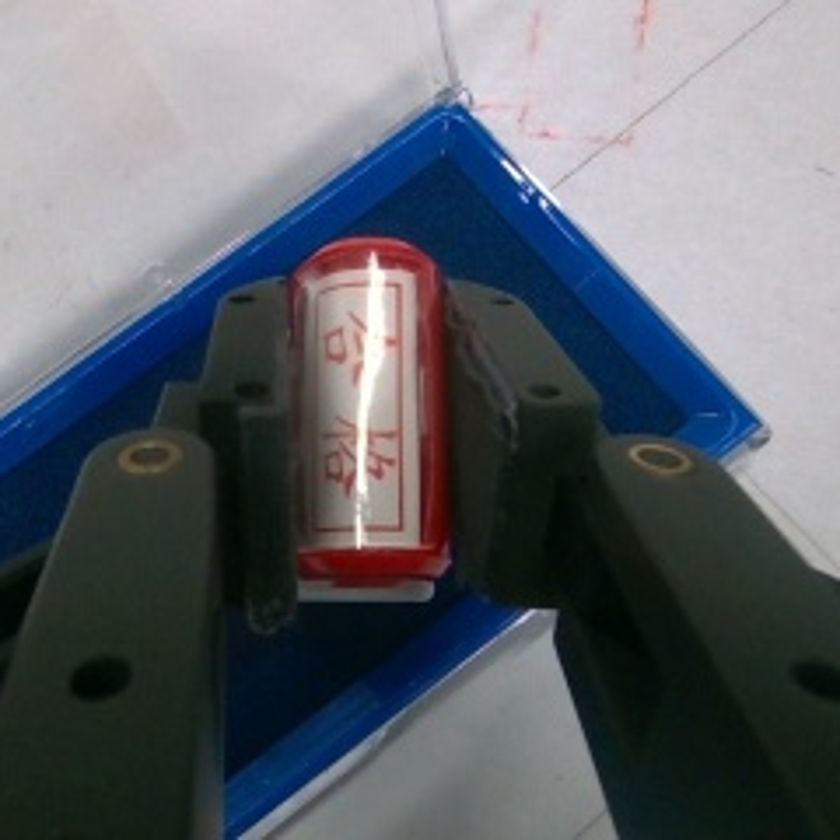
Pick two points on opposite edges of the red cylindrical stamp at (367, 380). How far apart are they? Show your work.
Actual span ≈ 4.9 cm
Endpoints: (365, 239), (372, 589)
Apparent span = sqrt((372 - 365)^2 + (589 - 239)^2) = 350 px
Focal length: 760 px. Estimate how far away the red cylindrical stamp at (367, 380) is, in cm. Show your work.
Depth = focal length * actual span / apparent span = 760 * 4.9 / 350 = 10.6 cm
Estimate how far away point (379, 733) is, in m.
0.124
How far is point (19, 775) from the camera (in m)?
0.047
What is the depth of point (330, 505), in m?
0.100
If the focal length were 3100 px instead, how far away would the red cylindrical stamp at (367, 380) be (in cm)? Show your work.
Depth = focal length * actual span / apparent span = 3100 * 4.9 / 350 = 43.4 cm
